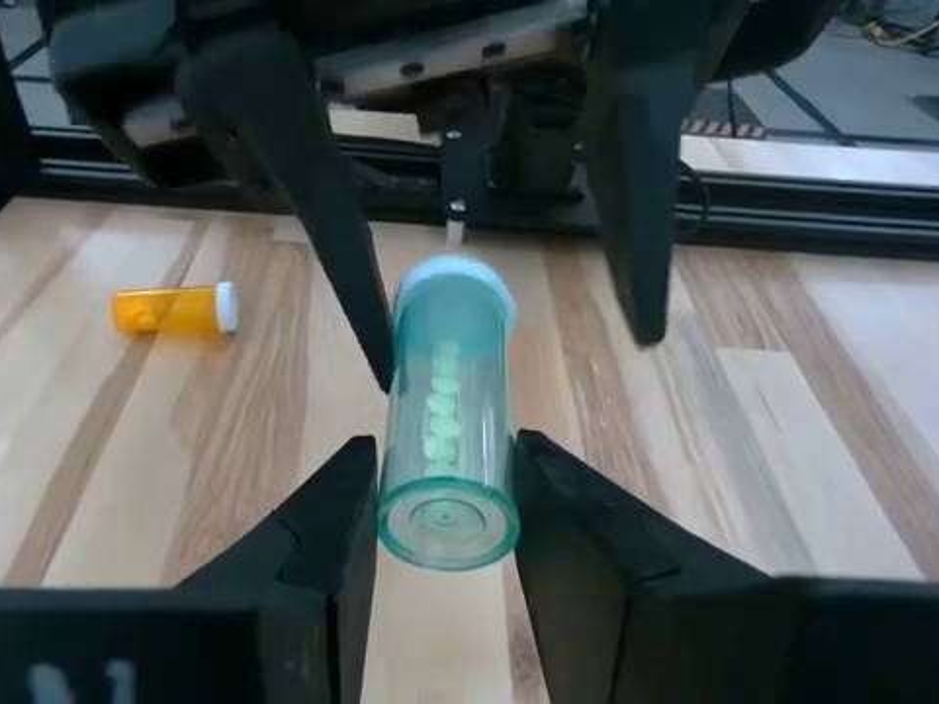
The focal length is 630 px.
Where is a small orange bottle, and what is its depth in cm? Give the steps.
Location: (182, 311)
Edge pixels: (112, 314), (237, 306)
Size in pixels = √((237 − 112)² + (314 − 306)²) = 125 px
True size ≈ 6.6 cm
Distance = focal length × true size / size in pixels = 630 × 6.6 / 125 = 33.3 cm
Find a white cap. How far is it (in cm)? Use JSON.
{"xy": [225, 294], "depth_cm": 33.3}
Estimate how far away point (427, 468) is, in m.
0.094
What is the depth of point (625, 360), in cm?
34.6
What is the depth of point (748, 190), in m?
0.456
